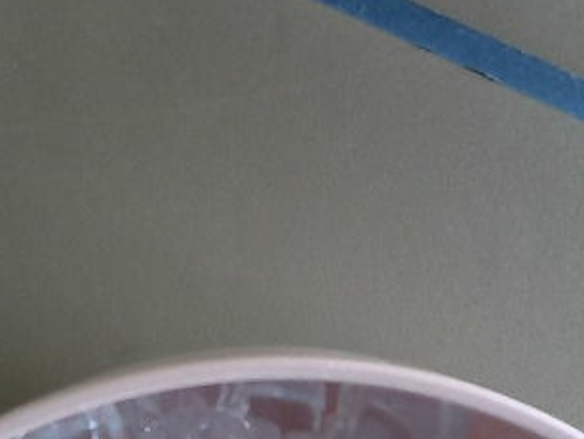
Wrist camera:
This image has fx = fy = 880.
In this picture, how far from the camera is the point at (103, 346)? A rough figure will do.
Roughly 232 mm.
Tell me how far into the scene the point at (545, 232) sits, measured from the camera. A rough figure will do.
Depth: 241 mm.
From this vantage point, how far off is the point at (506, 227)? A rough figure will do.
Around 240 mm.
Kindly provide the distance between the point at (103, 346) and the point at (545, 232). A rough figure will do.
About 123 mm, straight-line.
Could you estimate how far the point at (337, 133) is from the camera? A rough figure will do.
Close to 233 mm.
